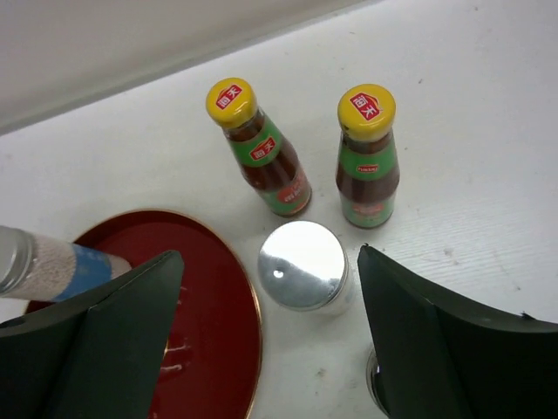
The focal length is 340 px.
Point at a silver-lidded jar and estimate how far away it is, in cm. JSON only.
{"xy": [305, 272], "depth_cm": 21.6}
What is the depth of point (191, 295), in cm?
38.5
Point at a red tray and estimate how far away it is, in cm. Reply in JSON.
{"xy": [210, 367], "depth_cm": 35.5}
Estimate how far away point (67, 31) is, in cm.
44.7
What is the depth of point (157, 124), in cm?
48.1
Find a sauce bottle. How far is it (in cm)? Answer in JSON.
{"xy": [266, 156], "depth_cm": 26.8}
